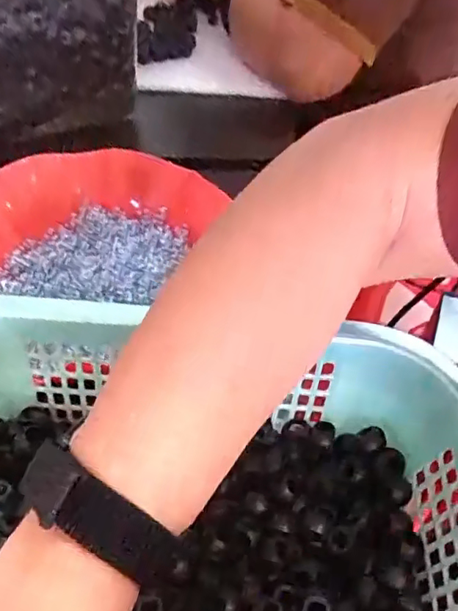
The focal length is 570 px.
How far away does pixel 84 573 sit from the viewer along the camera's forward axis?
168 mm

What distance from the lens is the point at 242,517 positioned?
287 millimetres

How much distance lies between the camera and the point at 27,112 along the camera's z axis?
23.40 inches

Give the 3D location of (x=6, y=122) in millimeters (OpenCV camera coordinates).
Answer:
(-215, -169, 584)

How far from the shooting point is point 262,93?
0.71 m

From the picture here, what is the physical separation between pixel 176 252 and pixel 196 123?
0.34m

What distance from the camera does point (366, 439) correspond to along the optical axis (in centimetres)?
30.8

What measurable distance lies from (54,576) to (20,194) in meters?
0.36

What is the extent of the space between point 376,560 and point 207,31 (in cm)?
65.1

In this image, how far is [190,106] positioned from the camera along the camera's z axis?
0.71 metres

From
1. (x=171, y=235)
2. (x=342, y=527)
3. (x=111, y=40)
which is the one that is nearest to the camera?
(x=342, y=527)

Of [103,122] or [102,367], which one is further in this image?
[103,122]

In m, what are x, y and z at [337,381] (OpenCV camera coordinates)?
(0.059, 0.043, 0.306)

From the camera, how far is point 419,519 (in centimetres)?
27.6

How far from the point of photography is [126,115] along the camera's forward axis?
0.64 metres

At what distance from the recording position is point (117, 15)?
1.832ft

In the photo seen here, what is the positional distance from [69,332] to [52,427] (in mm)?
66

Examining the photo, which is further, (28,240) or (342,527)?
(28,240)

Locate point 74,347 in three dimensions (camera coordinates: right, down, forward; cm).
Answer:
(-8.2, 2.4, 30.1)

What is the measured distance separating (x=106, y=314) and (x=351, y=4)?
596mm

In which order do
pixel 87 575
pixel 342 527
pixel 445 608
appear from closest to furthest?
pixel 87 575 → pixel 445 608 → pixel 342 527

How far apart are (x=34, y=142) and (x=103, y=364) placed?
1.250ft
